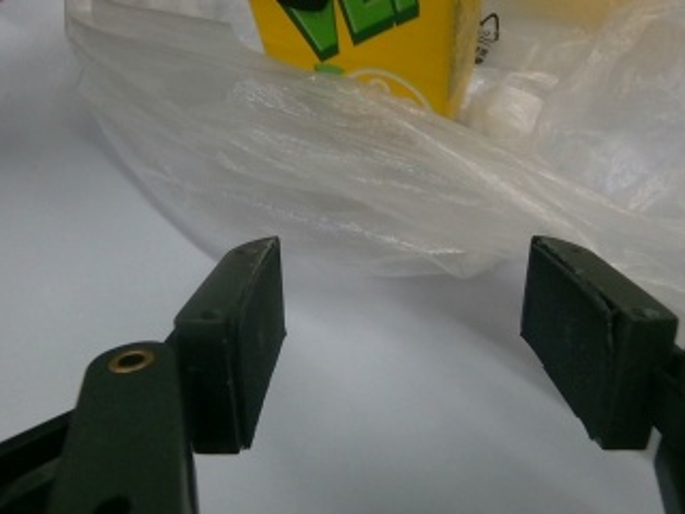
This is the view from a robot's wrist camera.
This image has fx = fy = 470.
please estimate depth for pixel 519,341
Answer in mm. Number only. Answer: 143
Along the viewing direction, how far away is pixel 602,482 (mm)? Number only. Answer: 122
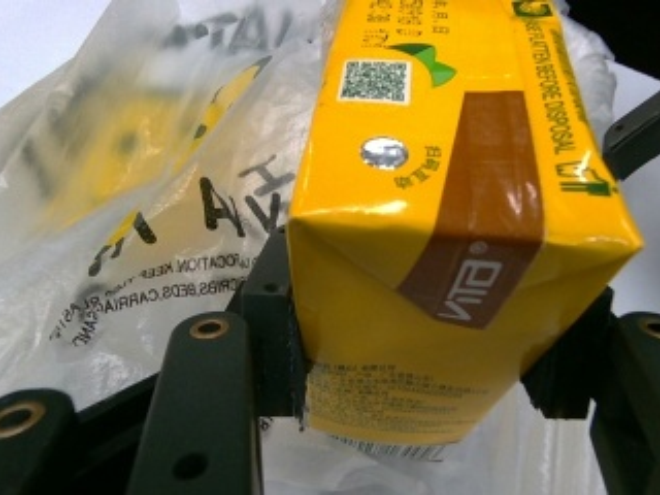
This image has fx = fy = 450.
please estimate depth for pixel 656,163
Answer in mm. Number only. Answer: 233
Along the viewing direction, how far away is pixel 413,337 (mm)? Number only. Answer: 73
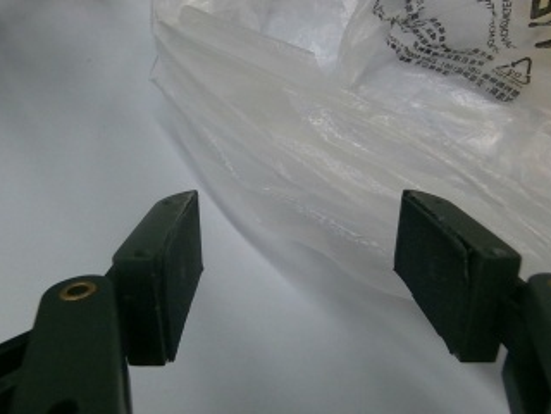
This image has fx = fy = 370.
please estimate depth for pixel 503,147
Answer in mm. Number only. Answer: 159
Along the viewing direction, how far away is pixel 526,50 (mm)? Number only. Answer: 163
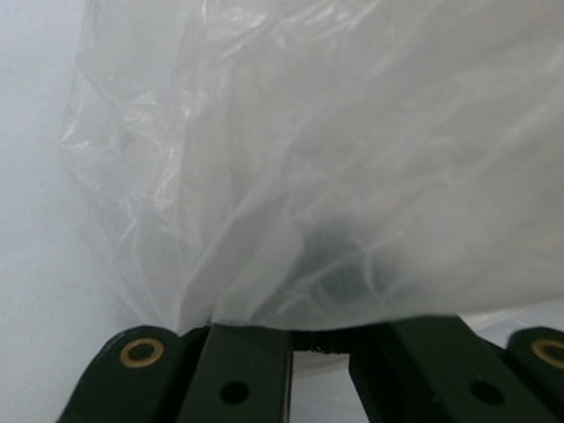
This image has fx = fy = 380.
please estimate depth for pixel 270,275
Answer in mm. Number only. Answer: 75
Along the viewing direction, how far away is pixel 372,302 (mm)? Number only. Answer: 79
